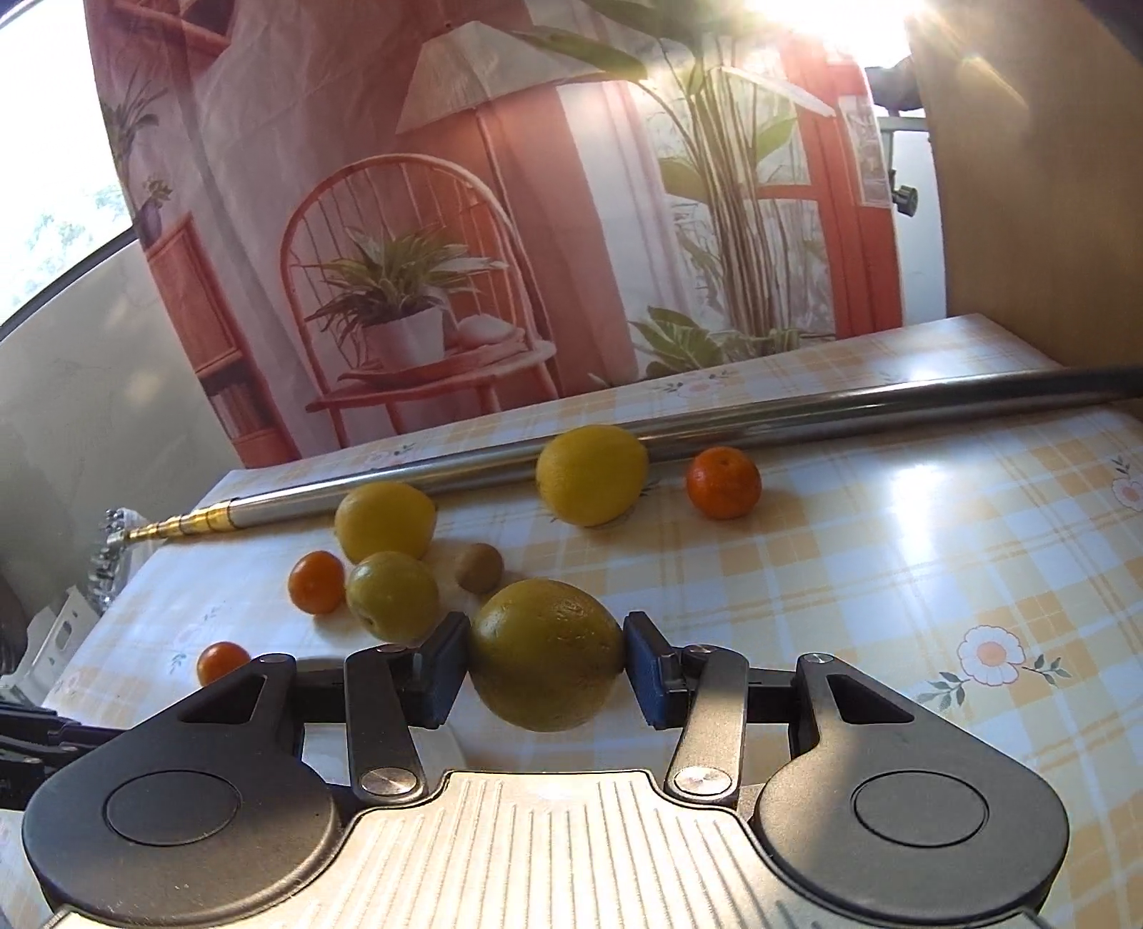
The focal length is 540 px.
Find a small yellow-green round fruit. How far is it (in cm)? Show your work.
Position in the image: (386, 514)
Edges: (334, 524), (436, 516)
Span in pixels = √((436 − 334)² + (524 − 516)²) = 102 px
Actual span ≈ 6.1 cm
Depth = focal length × actual span ÷ span in pixels = 540 × 6.1 ÷ 102 = 32.3 cm
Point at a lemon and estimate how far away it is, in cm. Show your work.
Position in the image: (593, 469)
Edges: (542, 499), (644, 448)
Span in pixels = √((644 − 542)² + (499 − 448)²) = 114 px
Actual span ≈ 6.2 cm
Depth = focal length × actual span ÷ span in pixels = 540 × 6.2 ÷ 114 = 29.4 cm
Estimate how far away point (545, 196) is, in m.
0.611
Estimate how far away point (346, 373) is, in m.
0.838
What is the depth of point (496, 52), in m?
0.492
